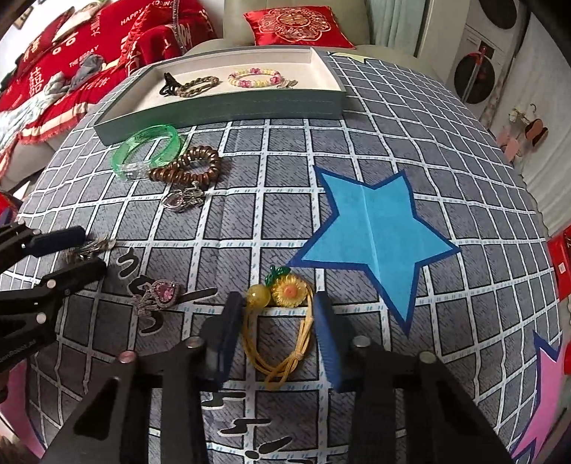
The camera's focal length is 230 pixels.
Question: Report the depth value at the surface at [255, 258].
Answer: About 0.139 m.

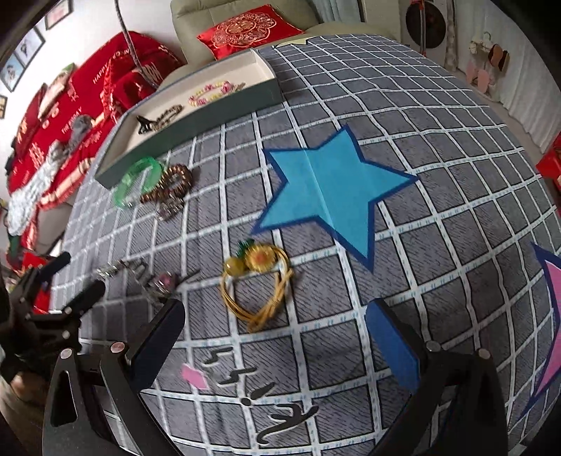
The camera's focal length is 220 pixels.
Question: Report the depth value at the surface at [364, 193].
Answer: About 0.146 m.

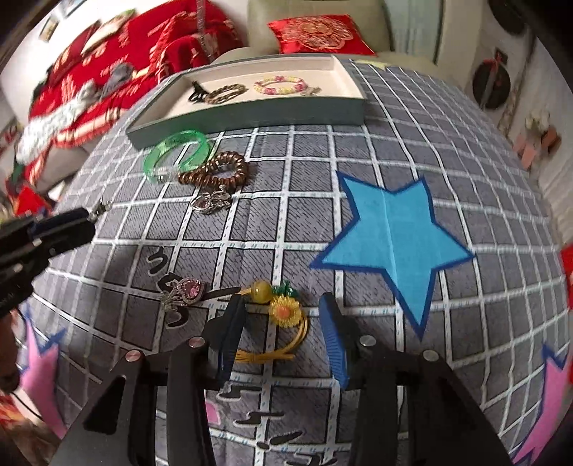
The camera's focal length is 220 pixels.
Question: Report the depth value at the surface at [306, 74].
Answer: About 0.285 m.

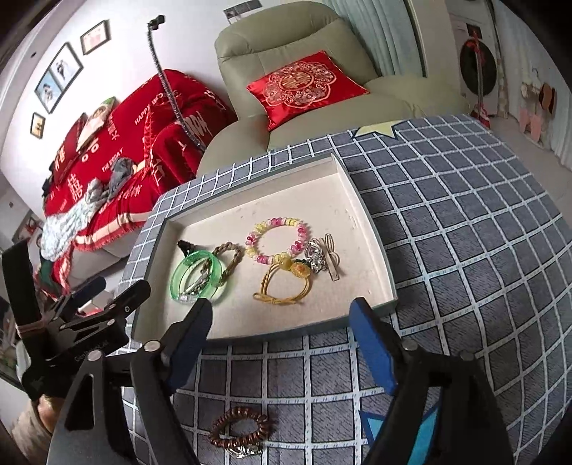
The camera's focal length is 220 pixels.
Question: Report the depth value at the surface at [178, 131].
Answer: About 0.754 m.

